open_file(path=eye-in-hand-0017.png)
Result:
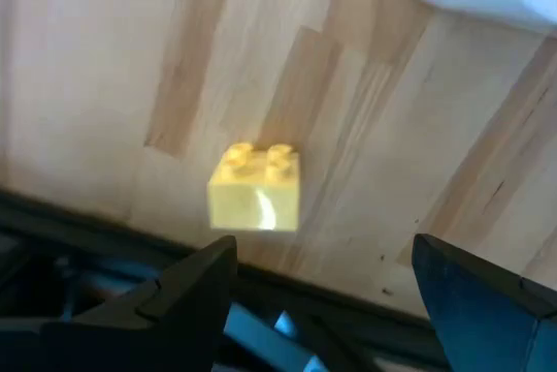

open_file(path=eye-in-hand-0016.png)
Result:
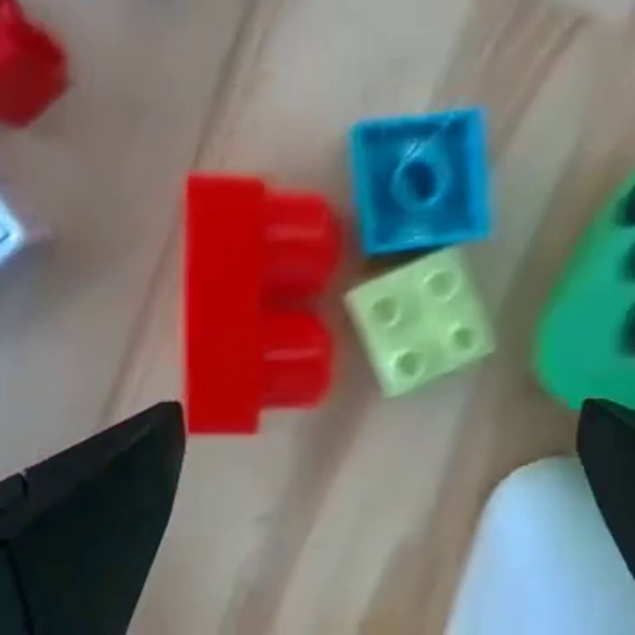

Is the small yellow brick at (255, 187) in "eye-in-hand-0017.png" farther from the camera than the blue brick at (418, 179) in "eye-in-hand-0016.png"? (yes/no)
no

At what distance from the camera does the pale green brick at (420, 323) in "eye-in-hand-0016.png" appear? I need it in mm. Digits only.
150

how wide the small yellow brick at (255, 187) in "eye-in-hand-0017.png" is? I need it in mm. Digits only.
33

